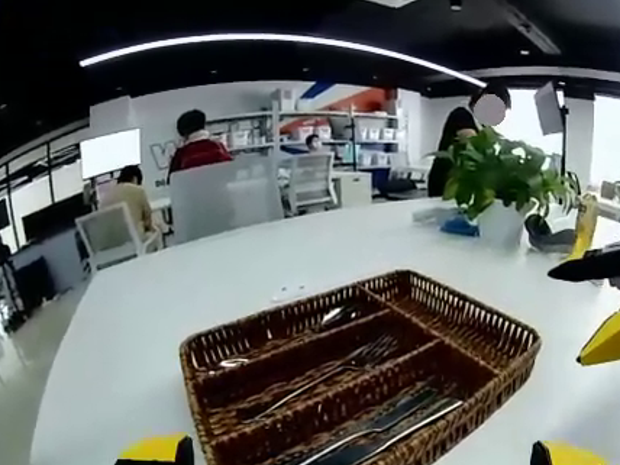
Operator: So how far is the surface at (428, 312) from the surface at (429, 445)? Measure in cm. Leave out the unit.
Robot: 25.4
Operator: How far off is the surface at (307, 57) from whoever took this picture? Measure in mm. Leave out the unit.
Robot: 4253
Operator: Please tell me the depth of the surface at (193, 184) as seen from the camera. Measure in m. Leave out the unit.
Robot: 1.139
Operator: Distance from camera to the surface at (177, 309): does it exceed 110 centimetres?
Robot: No.
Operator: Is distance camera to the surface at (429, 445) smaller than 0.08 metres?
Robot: No.
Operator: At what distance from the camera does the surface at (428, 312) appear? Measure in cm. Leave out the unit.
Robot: 41.0
